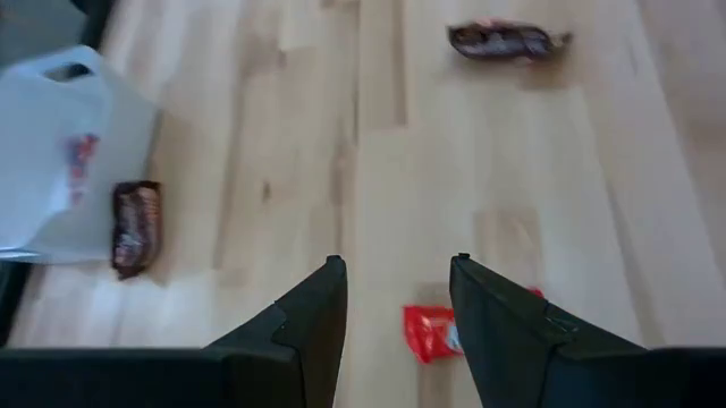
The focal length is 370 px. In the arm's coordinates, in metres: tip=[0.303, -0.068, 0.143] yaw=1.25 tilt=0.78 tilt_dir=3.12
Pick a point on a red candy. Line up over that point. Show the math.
Red candy: at (435, 332)
Spot straight below the gripper: (443, 316)
Error right in the image: about -0.006 m
Error up in the image: about -0.009 m
Image right, in the arm's axes = (cos(yaw), sin(yaw)) = (cos(1.25), sin(1.25)) = (0.315, 0.949)
Image up, in the arm's axes = (-sin(yaw), cos(yaw)) = (-0.949, 0.315)
Move = error right * image right + error up * image up = -0.006 * (0.315, 0.949) + (-0.009) * (-0.949, 0.315) = (0.007, -0.009) m
New position = tip + move = (0.303, -0.068) + (0.007, -0.009) = (0.310, -0.077) m
Length of the move = sqrt(0.007^2 + (-0.009)^2) = 0.011 m
Lined up to begin with (within 0.02 m)? 0.011 < 0.02, so yes
